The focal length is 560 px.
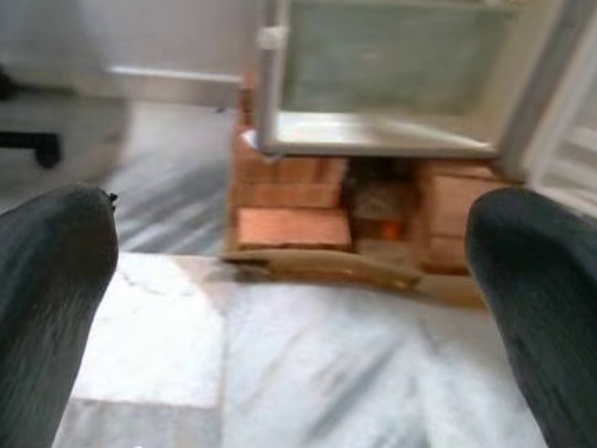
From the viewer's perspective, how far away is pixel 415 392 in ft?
2.932

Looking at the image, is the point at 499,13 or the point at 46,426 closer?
the point at 46,426

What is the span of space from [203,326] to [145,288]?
12.6 cm

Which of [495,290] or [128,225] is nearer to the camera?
[495,290]

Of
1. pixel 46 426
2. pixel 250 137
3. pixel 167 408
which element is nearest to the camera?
pixel 46 426

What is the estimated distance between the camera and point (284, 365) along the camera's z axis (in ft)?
2.941

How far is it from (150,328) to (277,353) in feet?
0.691

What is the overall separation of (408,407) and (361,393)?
0.072 meters

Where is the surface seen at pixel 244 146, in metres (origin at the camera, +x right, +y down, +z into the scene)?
(-0.095, -0.134, 0.955)

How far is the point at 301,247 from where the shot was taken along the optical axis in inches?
38.94

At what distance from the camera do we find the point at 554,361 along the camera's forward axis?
0.258 ft

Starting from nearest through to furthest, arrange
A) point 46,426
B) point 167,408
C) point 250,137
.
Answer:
point 46,426 → point 167,408 → point 250,137

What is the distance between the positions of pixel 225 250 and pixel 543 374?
0.972m

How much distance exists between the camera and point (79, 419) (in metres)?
0.807

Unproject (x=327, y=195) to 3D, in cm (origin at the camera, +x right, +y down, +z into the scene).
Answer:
(5.0, -5.4, 102.5)

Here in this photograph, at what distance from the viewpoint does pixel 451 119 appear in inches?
38.61

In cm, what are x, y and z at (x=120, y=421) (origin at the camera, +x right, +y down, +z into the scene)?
(-25.9, 28.5, 81.3)

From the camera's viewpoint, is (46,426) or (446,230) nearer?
(46,426)

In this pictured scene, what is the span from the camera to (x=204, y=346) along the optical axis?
904 millimetres

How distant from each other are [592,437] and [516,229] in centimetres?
2.8

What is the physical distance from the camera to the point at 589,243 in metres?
0.073

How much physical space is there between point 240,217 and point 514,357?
933 millimetres

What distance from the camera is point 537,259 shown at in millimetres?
79
